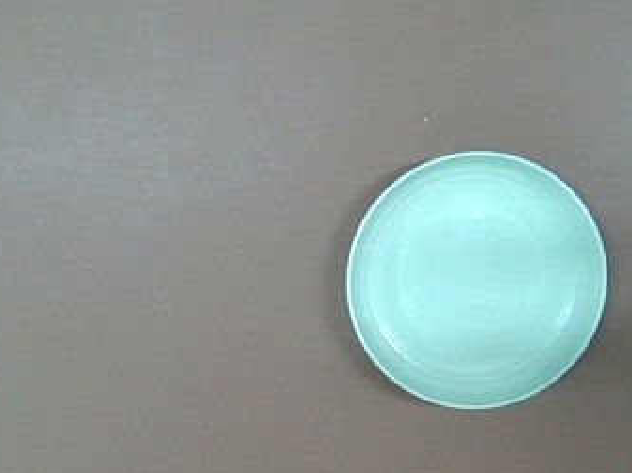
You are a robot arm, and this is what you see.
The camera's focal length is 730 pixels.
1. Distance from point x=29, y=428 to point x=236, y=183 in centimeters?
Approximately 25.1 centimeters.
2. distance from camera to point x=236, y=27 in centimeters?
Roughly 54.1 centimeters from the viewpoint.
3. Guess how far point x=574, y=0 is from the lens. Answer in centimeters.
The camera is 52.2 centimeters from point x=574, y=0.
4. How far does the camera sit from point x=257, y=130 in centimeters?
Close to 54.4 centimeters.
5. In this image, is point x=208, y=68 over 100 centimeters away from the camera? Yes or no?
No.
6. Point x=236, y=183 is how far from the camera in centimeters?
54.7 centimeters or so.
7. What's the distance to point x=514, y=172 from the camera position in centimeters?
The camera is 52.1 centimeters from point x=514, y=172.
8. What's the distance to point x=29, y=428 from the camera position in centimeters?
It's 56.4 centimeters away.
